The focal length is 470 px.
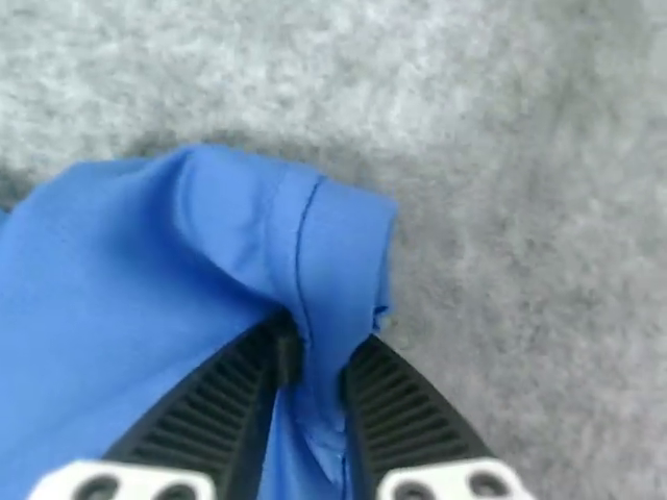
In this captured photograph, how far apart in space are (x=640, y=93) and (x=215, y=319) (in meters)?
0.119

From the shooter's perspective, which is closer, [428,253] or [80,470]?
[80,470]

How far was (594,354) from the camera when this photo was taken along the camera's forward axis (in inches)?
5.07

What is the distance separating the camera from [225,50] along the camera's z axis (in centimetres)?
10.7

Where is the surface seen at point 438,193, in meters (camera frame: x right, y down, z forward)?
(0.024, -0.014, 0.117)

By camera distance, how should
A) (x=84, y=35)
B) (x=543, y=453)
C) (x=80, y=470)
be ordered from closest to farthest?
(x=80, y=470), (x=84, y=35), (x=543, y=453)

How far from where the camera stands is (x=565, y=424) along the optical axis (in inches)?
5.21

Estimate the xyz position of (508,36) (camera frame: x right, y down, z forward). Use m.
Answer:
(0.039, -0.051, 0.112)

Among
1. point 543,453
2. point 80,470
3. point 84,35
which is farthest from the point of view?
point 543,453

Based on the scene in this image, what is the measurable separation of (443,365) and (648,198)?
2.69 inches

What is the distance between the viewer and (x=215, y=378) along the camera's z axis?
9.8 centimetres

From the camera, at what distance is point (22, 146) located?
0.107m

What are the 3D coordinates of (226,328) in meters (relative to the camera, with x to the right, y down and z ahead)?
(-0.029, 0.019, 0.116)

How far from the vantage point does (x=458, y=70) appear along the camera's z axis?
0.112 m

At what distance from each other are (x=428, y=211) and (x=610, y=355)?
2.57 inches

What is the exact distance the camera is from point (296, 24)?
108 mm

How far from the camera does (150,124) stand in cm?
10.9

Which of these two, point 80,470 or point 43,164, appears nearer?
point 80,470

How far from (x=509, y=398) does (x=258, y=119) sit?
0.099 metres

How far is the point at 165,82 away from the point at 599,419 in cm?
14.4

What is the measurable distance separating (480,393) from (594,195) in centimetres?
6.0

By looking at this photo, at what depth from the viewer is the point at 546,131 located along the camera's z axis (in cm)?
11.7

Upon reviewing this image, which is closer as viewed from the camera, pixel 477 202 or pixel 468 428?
pixel 468 428
